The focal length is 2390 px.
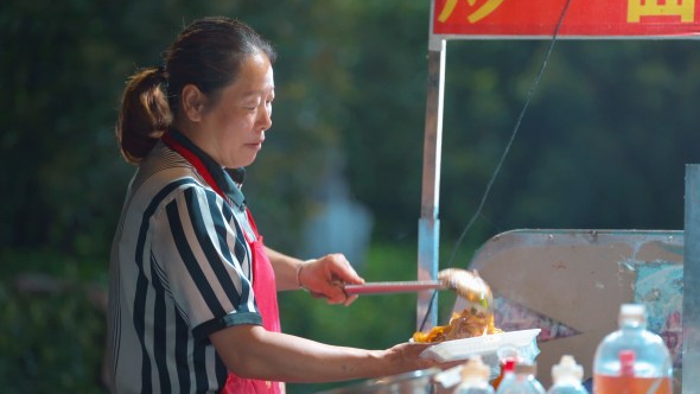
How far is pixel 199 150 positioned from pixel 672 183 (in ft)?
70.1

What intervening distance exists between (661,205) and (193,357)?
847 inches

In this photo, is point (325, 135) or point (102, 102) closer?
point (102, 102)

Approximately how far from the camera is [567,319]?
5917 millimetres

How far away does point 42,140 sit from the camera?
13.4m

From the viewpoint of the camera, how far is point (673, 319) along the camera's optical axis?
5.77m

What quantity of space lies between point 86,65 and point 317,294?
289 inches

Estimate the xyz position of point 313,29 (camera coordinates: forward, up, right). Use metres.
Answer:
(15.40, 1.08, -0.23)

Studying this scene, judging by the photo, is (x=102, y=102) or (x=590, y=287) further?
(x=102, y=102)

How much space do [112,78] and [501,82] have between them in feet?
46.8

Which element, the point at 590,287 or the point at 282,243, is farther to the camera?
the point at 282,243

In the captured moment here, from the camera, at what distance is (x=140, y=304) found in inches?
197

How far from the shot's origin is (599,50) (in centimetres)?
2558

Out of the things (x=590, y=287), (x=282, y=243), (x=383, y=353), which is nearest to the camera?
(x=383, y=353)

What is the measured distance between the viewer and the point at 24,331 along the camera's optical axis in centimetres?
1220

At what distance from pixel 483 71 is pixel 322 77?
10.9 metres

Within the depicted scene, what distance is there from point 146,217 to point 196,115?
1.24 ft

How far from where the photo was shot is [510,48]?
27.1 meters

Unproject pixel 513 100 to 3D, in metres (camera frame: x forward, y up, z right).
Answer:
(27.16, 1.10, 1.85)

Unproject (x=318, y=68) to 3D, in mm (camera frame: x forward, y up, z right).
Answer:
(15932, 857, -209)

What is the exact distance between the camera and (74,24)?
43.8ft

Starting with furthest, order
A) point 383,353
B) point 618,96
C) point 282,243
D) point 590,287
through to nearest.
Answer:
1. point 618,96
2. point 282,243
3. point 590,287
4. point 383,353

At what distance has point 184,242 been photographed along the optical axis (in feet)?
16.0
